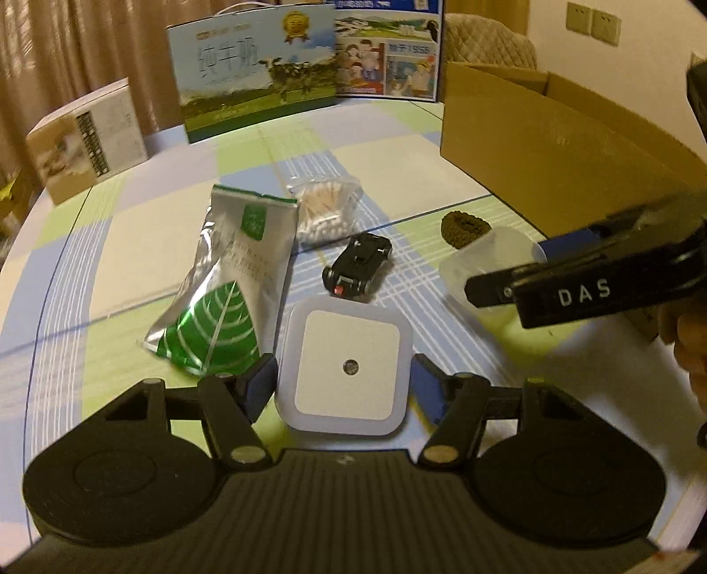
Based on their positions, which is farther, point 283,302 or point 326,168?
point 326,168

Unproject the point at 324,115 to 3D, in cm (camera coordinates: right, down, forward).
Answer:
(-3.5, -27.8, 50.7)

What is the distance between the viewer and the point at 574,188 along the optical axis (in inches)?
8.99

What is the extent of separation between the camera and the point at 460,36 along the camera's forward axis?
1.891 ft

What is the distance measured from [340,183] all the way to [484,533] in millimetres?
309

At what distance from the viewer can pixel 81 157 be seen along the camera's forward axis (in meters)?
0.352

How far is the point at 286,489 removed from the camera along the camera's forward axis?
0.051 meters

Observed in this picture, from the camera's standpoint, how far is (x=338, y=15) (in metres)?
0.457

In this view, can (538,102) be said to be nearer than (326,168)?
Yes

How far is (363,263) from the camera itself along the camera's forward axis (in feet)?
0.778

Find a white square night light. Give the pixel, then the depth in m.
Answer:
(345, 364), 0.144 m

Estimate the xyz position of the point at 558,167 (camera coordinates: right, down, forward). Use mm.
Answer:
(189, -100, 236)

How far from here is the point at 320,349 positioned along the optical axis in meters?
0.142

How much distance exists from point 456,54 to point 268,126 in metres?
0.485

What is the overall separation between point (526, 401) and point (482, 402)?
0.51 inches

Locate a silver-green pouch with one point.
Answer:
(230, 287)

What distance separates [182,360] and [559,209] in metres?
0.325

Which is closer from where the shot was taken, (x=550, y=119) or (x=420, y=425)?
(x=420, y=425)

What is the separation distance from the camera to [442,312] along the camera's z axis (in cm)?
22.8

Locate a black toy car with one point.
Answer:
(358,267)
